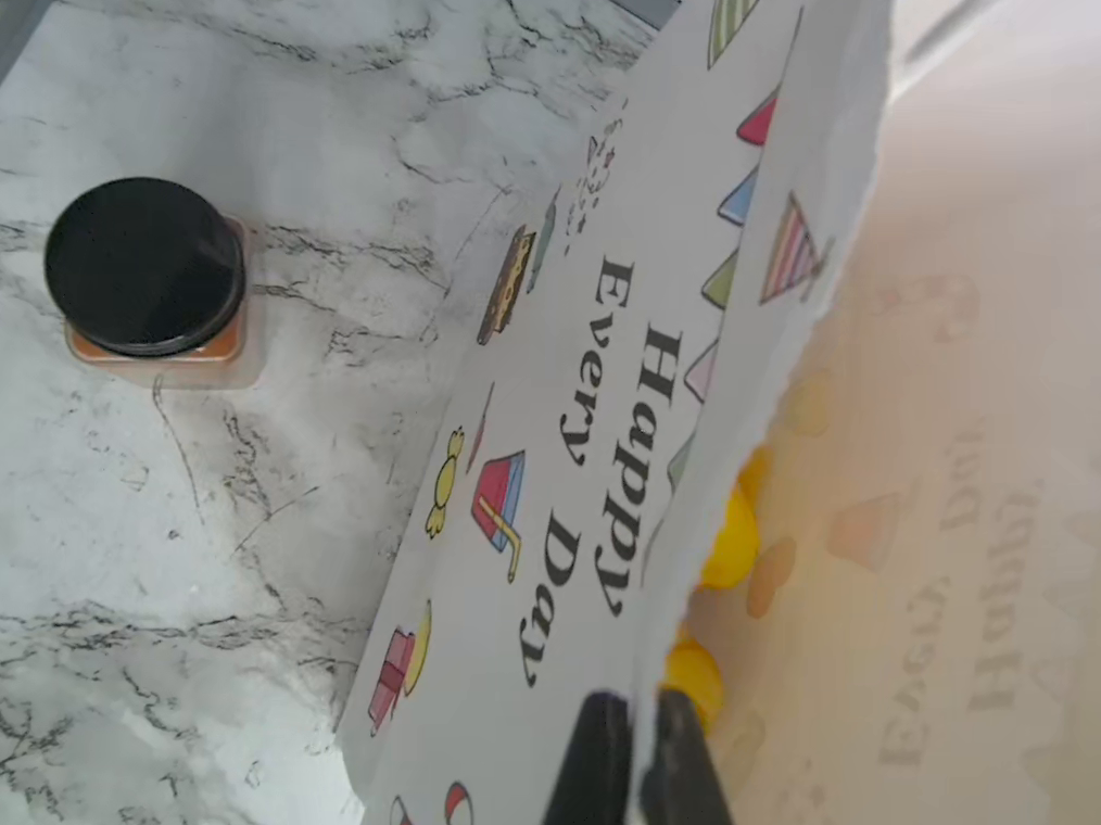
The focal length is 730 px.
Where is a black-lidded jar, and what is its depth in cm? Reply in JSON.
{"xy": [144, 266], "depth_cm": 18.5}
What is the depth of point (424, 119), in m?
0.327
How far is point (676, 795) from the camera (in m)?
0.073
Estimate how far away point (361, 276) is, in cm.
30.5
